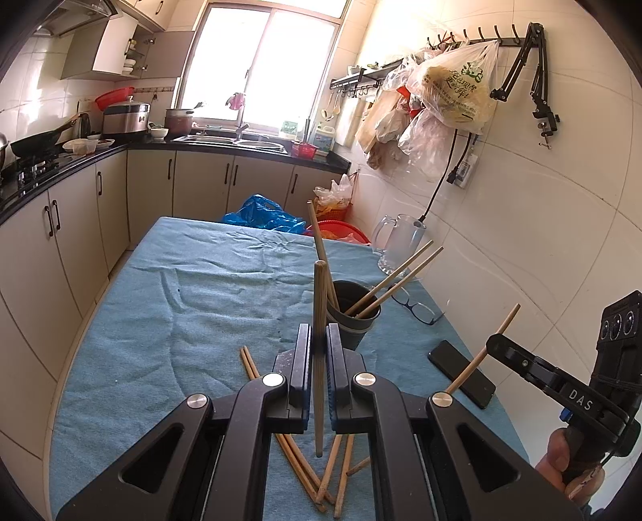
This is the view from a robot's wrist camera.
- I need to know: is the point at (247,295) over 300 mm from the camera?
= Yes
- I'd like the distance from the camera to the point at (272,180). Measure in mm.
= 1415
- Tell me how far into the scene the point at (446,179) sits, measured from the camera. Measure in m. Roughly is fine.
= 0.71
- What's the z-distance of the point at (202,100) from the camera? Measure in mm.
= 1337
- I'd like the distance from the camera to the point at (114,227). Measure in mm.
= 1114
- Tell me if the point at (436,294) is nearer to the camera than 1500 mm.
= Yes
